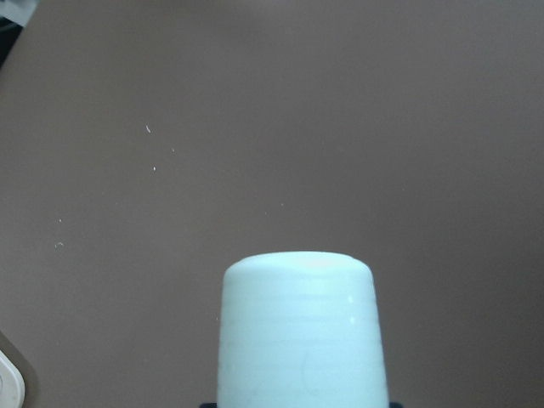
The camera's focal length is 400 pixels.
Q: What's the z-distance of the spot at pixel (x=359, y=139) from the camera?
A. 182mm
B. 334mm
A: B. 334mm
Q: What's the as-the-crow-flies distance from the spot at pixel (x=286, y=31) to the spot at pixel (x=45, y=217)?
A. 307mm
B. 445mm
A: A. 307mm
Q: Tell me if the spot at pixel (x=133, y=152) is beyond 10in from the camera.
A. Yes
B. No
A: A. Yes
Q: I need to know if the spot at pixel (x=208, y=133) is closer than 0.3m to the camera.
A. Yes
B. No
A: B. No
